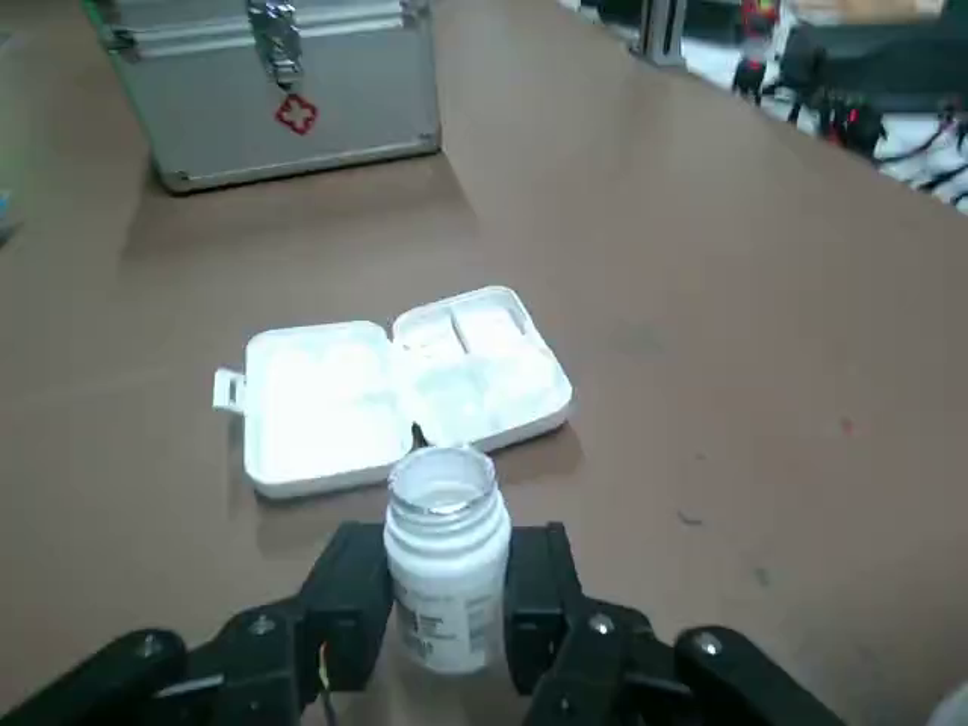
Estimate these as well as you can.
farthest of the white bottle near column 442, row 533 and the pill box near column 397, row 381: The pill box.
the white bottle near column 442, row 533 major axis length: 5.5 cm.
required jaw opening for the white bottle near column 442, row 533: 2.7 cm.
